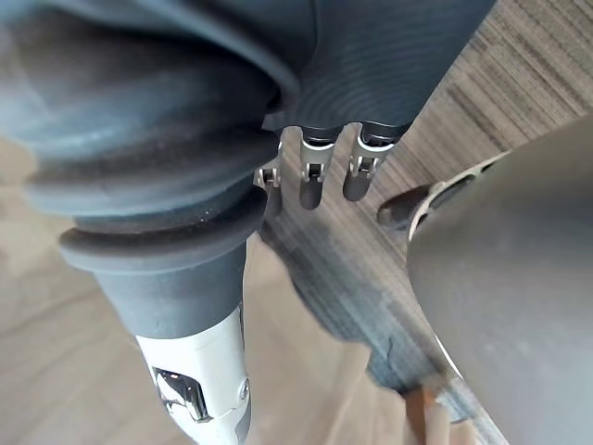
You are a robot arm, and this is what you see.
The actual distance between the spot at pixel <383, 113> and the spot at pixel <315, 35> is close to 0.042 meters.
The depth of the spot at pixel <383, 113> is 0.092 meters.
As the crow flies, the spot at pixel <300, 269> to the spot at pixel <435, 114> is 0.403 meters.
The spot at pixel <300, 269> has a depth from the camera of 0.634 meters.
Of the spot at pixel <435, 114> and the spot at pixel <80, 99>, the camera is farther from the spot at pixel <435, 114>.
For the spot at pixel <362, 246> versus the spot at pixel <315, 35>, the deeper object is the spot at pixel <362, 246>.
